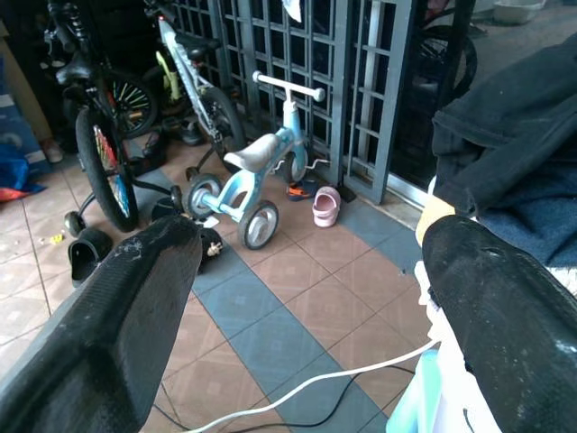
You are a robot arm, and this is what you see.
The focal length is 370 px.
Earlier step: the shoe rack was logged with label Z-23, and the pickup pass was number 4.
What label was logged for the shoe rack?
The shoe rack was logged with label Z-23.
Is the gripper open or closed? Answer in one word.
Open
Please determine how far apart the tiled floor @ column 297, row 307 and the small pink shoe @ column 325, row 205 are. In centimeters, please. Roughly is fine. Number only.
44
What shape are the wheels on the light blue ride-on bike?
Round, like circles
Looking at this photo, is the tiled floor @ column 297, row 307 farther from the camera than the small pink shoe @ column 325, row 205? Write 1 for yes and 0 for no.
0
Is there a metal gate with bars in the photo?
Yes, there is a metal gate with bars.
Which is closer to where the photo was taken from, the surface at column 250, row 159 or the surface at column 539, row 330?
surface at column 539, row 330
